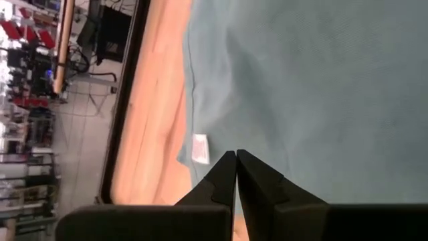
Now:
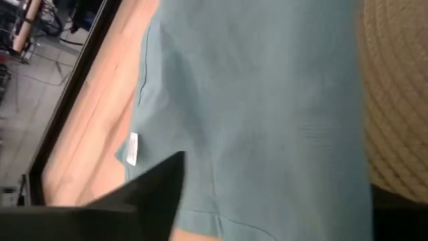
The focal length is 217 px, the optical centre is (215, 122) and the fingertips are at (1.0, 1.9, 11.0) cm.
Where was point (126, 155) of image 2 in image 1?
[192, 157]
